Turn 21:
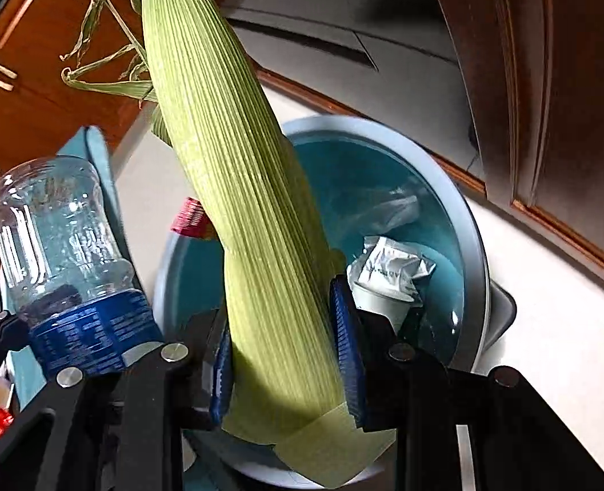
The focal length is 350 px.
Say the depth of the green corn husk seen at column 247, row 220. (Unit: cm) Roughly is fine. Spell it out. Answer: Nine centimetres.
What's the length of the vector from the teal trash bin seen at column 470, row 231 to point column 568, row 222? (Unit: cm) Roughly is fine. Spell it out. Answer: Twenty-eight centimetres.
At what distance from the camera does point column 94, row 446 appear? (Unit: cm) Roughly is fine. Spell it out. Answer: Six centimetres.
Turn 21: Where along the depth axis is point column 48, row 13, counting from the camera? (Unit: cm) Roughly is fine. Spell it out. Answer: Sixty-eight centimetres.
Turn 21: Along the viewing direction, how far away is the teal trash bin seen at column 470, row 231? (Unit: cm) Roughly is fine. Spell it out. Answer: Fifteen centimetres.
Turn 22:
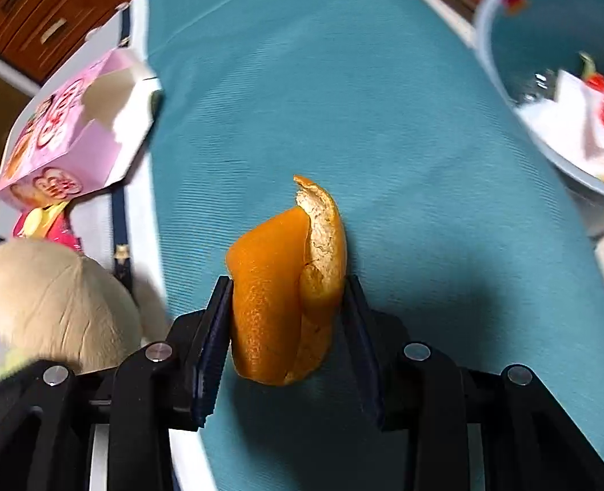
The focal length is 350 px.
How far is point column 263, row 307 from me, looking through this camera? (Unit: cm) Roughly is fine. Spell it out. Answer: Eleven centimetres.
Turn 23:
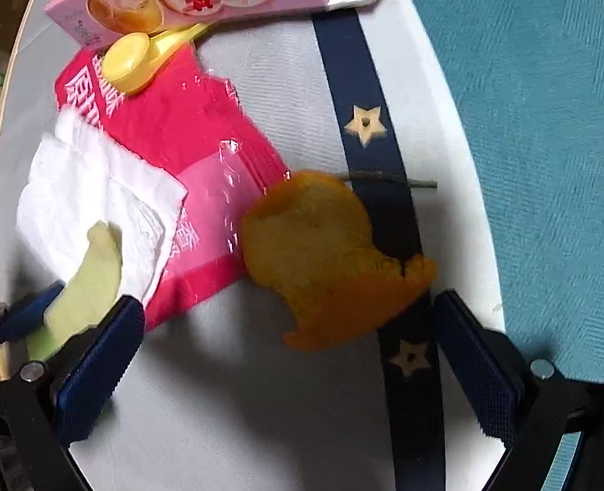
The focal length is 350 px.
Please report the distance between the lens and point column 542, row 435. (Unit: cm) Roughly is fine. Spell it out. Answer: Five centimetres.
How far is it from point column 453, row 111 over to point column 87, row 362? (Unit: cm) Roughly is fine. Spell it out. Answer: Fourteen centimetres.
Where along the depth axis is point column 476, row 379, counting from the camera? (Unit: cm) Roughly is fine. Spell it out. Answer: Eight centimetres.
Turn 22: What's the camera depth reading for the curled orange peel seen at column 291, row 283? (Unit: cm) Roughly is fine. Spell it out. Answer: Eleven centimetres.
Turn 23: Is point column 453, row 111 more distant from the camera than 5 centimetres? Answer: Yes.
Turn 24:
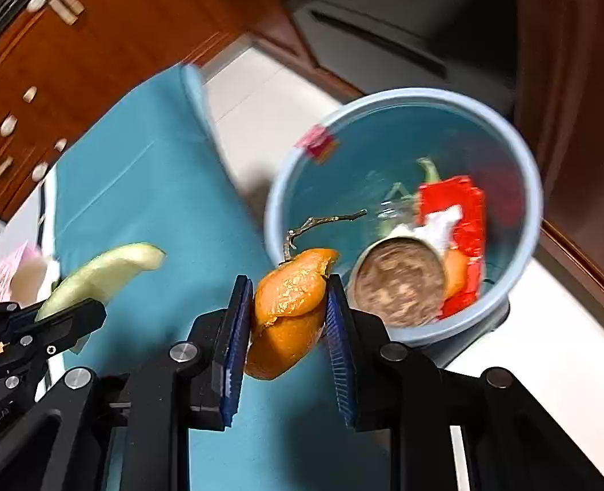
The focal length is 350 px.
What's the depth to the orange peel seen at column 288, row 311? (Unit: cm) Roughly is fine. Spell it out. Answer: Eleven centimetres.
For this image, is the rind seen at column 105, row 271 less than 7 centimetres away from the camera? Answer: No.
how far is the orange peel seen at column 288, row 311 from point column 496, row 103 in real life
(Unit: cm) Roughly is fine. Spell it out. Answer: Forty-one centimetres.
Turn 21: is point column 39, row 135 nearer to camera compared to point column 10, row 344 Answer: No.
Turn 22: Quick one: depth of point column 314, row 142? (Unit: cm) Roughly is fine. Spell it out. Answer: Eighteen centimetres.
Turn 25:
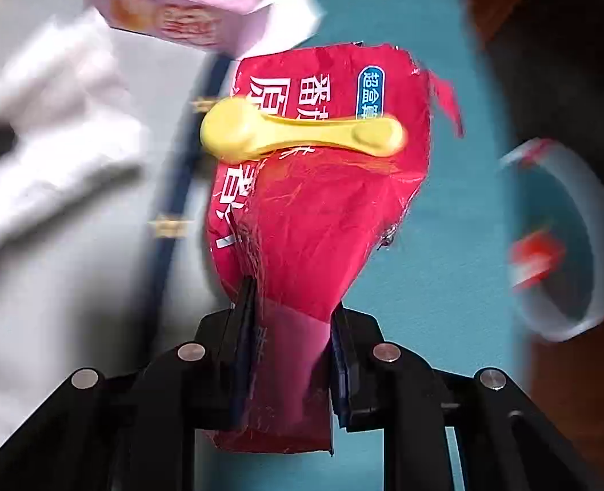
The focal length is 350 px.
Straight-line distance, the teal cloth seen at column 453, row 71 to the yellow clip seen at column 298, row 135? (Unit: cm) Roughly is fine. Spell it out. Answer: Twenty-five centimetres.
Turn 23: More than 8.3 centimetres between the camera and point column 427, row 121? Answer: Yes.
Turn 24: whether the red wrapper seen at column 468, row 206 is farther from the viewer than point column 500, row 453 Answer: Yes.
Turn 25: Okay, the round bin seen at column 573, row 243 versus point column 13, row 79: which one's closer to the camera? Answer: Point column 13, row 79.
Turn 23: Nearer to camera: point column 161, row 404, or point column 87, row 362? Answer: Point column 87, row 362.
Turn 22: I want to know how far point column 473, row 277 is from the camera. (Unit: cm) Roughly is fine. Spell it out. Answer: Fourteen centimetres.
